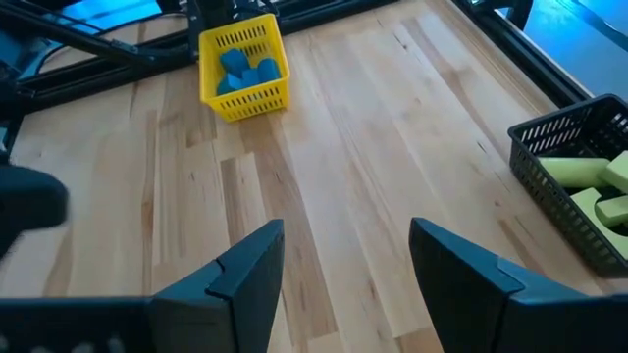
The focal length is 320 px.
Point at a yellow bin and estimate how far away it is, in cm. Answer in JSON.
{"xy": [251, 34], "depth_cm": 48.1}
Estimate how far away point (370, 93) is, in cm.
43.2
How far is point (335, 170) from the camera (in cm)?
37.4
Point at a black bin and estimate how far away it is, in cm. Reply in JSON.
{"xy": [581, 131], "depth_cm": 33.3}
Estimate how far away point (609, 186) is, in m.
0.289
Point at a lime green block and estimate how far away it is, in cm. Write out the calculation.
Location: (574, 172)
Edge pixels: (574, 158), (574, 186)
Size in the image = 186 - 158 = 28 px
Actual size: about 2.8 cm
Depth = focal length * actual size / size in the image = 320 * 2.8 / 28 = 32.0 cm
